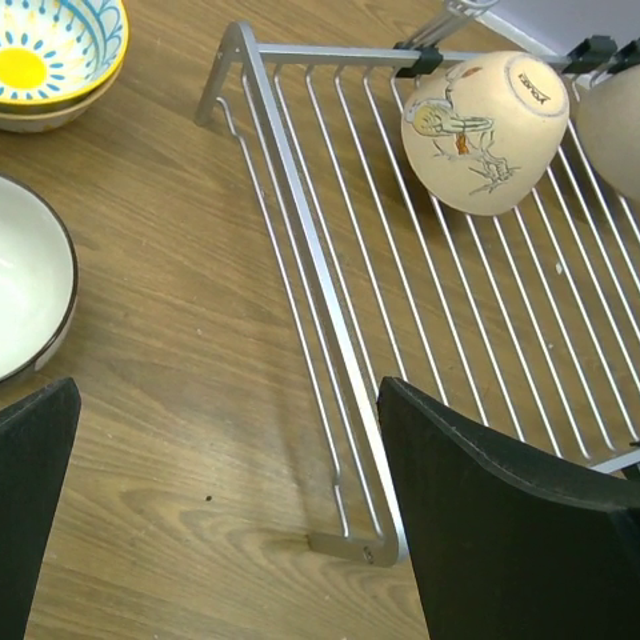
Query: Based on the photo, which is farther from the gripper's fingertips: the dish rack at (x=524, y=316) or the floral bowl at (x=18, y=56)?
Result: The dish rack
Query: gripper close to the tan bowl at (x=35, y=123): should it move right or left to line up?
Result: Left
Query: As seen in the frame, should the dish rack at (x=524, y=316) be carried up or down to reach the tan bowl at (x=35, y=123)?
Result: Up
